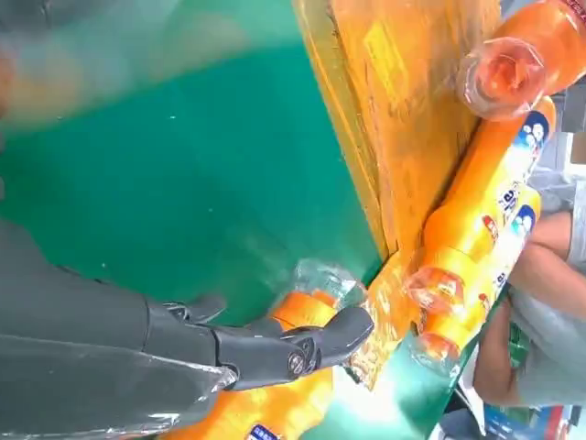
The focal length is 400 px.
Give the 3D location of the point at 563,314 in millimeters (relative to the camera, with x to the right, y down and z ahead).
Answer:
(477, 168, 716)

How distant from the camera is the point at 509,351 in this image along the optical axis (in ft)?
2.670

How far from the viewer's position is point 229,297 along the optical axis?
273mm

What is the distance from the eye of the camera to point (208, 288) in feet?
0.843

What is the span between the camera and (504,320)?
2.636ft

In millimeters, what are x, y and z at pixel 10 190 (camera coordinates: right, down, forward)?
(-120, -13, 162)

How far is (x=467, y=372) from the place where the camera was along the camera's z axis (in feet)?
2.579

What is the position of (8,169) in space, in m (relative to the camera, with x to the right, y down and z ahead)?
(-0.120, -0.021, 0.160)

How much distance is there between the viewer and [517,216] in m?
0.535

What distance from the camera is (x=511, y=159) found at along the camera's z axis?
0.450m

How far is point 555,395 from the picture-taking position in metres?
0.772

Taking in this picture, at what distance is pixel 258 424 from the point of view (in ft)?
0.720
